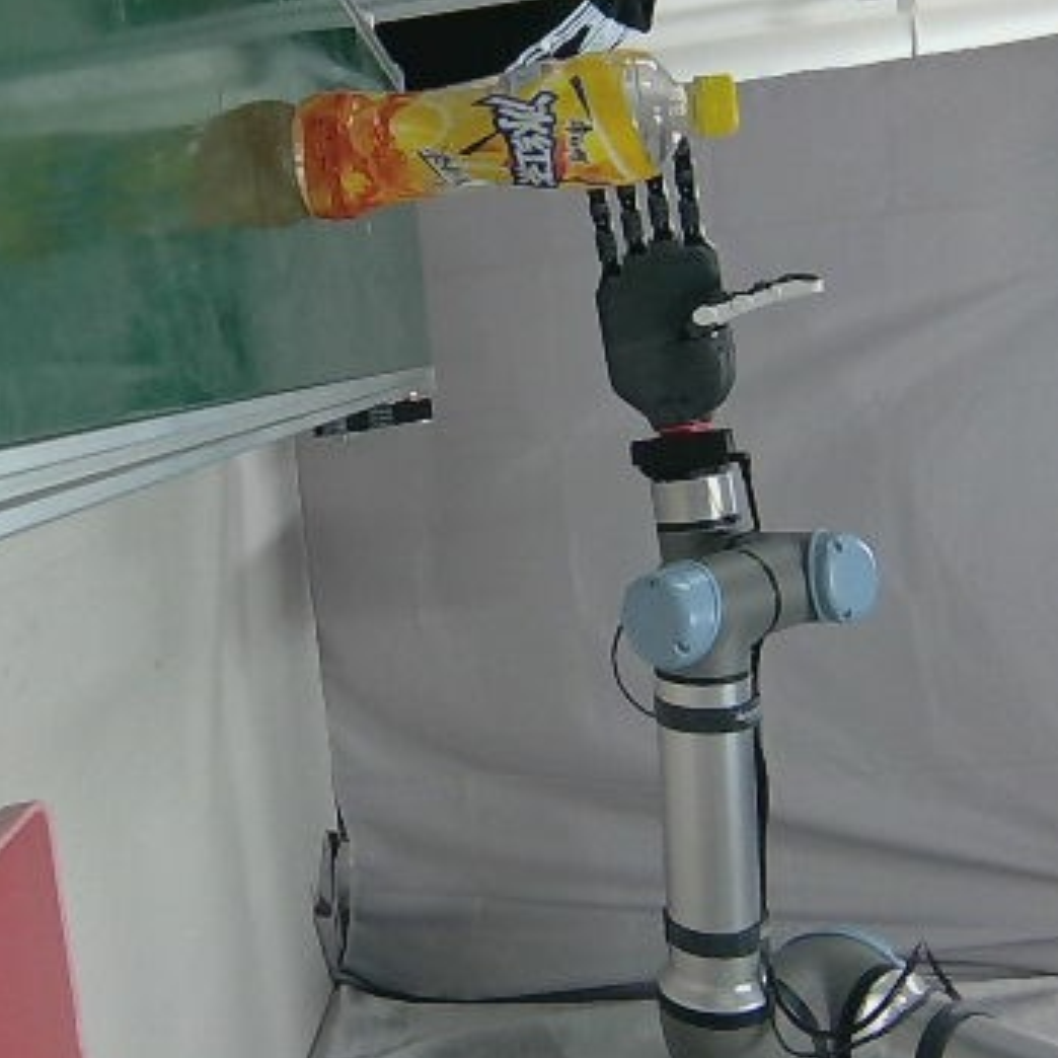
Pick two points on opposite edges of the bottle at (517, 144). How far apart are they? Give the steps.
True size ≈ 5.8 cm
Endpoints: (507, 75), (523, 183)
Size in the image = √((523 − 507)² + (183 − 75)²) = 109 px
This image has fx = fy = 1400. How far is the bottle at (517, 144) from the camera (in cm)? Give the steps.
Distance = focal length × true size ÷ size in the image = 1400 × 5.8 ÷ 109 = 74.5 cm
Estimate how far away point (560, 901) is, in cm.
159.5
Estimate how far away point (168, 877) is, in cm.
101.4
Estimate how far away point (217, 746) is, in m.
1.167
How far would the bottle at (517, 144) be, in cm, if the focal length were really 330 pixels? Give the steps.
Distance = focal length × true size ÷ size in the image = 330 × 5.8 ÷ 109 = 17.6 cm
